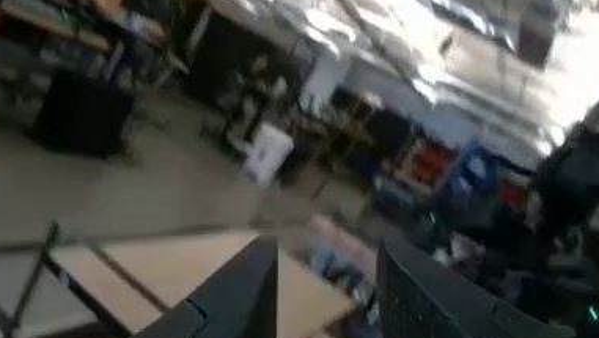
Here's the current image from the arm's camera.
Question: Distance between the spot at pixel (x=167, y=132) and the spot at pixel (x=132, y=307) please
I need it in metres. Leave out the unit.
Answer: 5.38

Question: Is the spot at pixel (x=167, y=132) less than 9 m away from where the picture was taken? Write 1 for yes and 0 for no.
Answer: 1

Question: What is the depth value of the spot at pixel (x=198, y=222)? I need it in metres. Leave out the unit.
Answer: 3.90

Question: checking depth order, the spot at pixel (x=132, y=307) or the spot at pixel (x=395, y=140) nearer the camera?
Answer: spot at pixel (x=132, y=307)

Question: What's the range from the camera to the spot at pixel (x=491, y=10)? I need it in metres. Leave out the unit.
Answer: 4.64

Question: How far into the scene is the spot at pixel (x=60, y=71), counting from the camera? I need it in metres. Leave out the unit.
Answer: 3.64

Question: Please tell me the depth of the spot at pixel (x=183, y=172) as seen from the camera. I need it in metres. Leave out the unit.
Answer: 4.95

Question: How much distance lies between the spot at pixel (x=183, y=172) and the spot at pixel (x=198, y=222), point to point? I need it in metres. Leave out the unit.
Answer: 1.17

